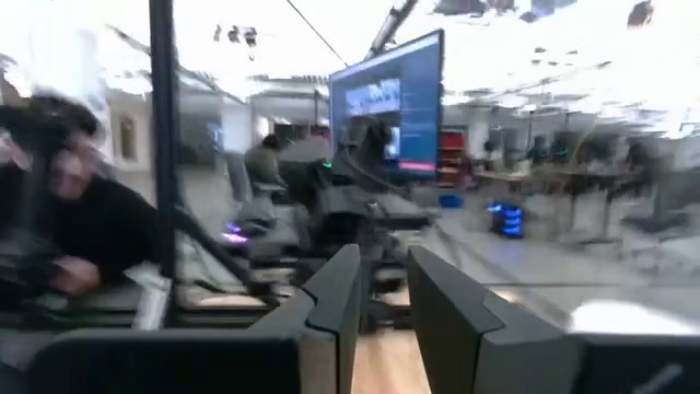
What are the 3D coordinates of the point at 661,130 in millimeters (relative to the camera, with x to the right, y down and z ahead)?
(3926, -852, 4458)

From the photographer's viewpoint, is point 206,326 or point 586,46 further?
point 586,46

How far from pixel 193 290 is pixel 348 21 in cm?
433.0

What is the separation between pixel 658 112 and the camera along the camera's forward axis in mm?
4447

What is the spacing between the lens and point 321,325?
61mm

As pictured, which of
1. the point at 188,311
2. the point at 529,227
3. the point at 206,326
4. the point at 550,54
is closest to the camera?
the point at 206,326

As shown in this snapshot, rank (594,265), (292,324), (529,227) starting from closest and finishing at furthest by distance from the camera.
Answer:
(292,324)
(594,265)
(529,227)

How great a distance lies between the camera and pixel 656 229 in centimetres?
401.7

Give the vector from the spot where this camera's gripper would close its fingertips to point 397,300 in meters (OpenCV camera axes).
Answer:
(0.096, 0.210, 0.690)

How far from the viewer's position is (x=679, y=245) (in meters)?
4.203

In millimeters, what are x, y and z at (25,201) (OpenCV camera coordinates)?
(-596, 6, 650)

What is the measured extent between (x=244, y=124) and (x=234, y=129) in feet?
0.501

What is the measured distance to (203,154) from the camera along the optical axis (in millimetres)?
4753

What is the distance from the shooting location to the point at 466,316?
64mm

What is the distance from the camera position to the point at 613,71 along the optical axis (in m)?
4.501

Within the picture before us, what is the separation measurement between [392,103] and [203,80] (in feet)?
13.531

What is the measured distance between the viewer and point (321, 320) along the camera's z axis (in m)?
0.063

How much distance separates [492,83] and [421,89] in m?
4.291

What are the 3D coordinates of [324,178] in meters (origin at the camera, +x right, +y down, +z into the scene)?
(-0.030, -0.023, 0.415)

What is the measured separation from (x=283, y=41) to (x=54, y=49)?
2.366m

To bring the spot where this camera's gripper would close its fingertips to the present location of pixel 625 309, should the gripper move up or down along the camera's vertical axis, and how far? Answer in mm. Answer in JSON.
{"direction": "down", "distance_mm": 89}

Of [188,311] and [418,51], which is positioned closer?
[188,311]

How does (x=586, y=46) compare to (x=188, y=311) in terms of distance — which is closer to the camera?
(x=188, y=311)

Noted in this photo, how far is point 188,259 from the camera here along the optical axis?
26.27 inches

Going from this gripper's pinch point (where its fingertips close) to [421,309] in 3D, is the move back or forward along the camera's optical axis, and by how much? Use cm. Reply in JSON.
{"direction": "back", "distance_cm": 2.0}

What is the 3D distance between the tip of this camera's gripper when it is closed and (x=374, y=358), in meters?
0.568

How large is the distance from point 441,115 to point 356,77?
1.545 ft
